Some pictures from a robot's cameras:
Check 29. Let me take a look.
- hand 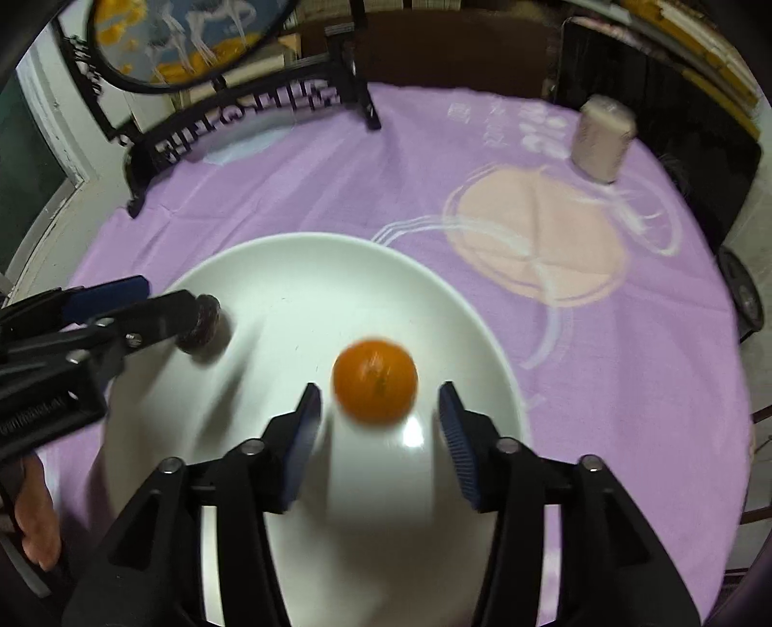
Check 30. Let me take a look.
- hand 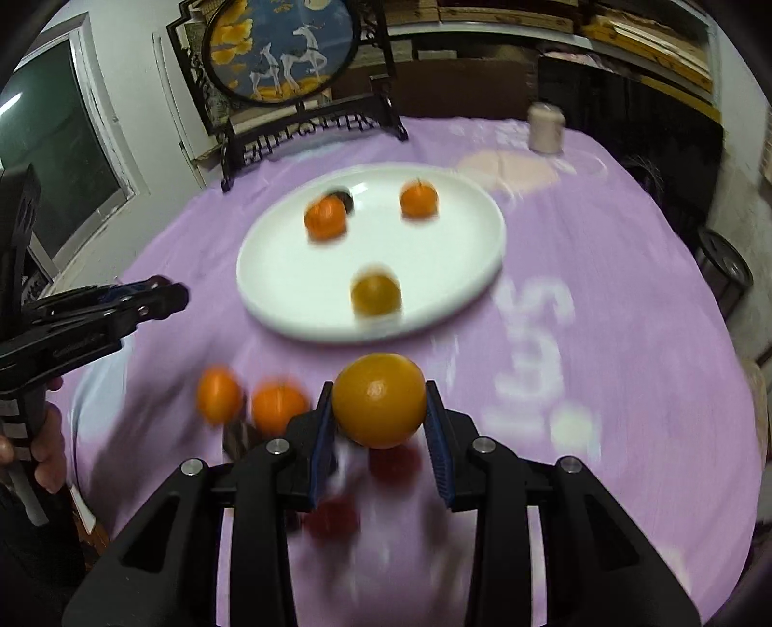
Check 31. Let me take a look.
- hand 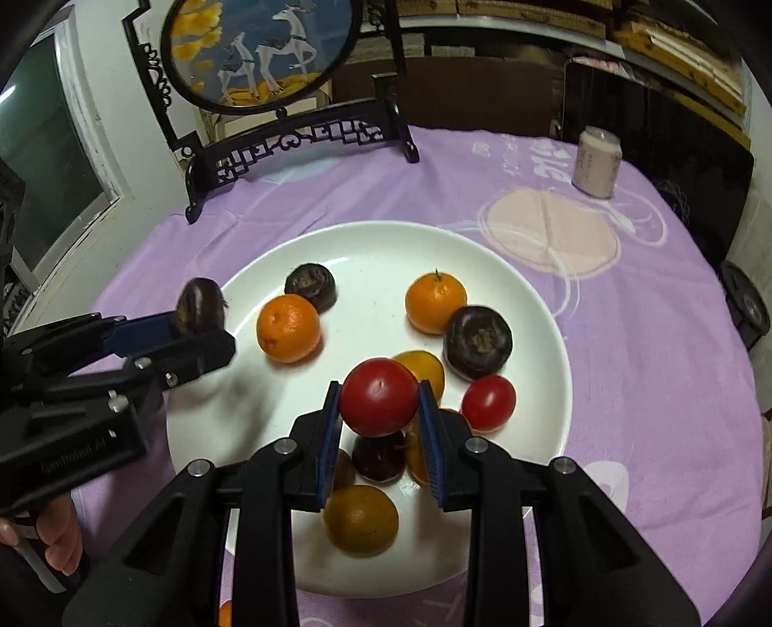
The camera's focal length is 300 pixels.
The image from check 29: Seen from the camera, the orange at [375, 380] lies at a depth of 128mm.
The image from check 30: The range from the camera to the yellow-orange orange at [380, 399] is 98mm.
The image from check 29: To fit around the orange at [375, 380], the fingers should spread 40mm.
